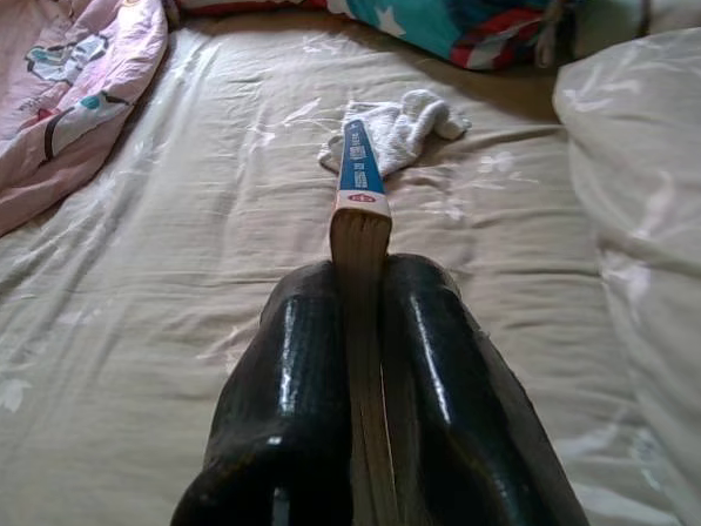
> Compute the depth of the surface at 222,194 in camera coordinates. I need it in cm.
63.0 centimetres.
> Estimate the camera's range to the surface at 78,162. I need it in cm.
69.4 centimetres.
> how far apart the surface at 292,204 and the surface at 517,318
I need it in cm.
30.5 centimetres.
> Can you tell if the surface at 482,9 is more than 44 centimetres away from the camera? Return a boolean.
True
